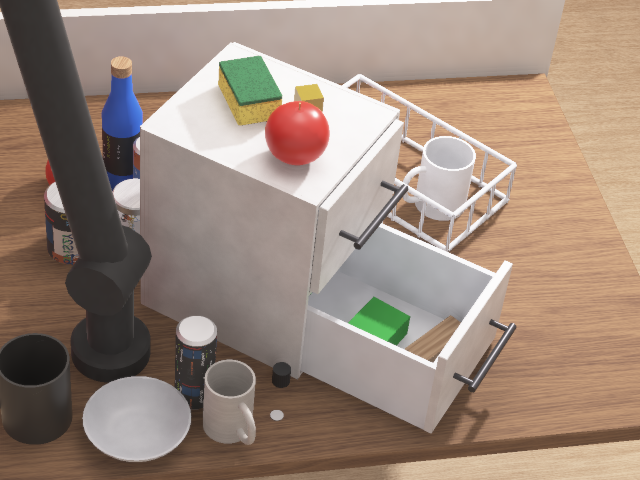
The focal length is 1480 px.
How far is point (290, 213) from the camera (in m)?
1.83
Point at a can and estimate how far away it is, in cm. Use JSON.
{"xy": [194, 357], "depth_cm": 189.6}
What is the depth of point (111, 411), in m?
1.95
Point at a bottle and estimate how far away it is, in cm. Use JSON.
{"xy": [120, 123], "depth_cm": 216.7}
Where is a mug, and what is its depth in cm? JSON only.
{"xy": [443, 175], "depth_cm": 222.0}
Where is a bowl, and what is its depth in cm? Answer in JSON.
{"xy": [136, 418], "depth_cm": 194.9}
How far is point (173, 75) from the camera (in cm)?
244.8
